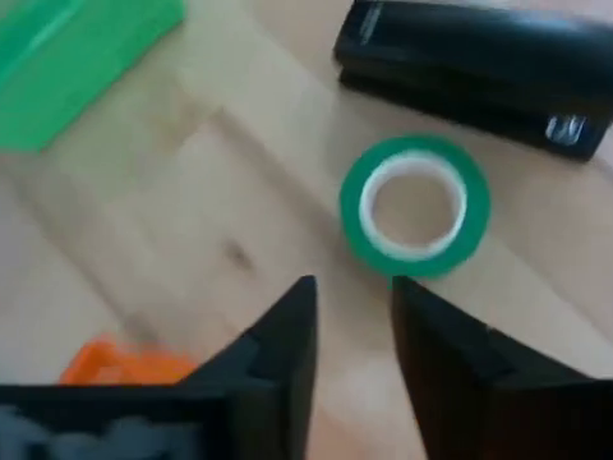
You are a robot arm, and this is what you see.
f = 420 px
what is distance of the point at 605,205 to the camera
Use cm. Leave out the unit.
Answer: 17.2
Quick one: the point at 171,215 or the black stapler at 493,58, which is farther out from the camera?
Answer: point at 171,215
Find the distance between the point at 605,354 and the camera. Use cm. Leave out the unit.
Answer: 16.6
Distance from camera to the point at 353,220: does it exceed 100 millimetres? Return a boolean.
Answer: True
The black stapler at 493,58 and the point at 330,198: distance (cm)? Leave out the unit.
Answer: 9.2
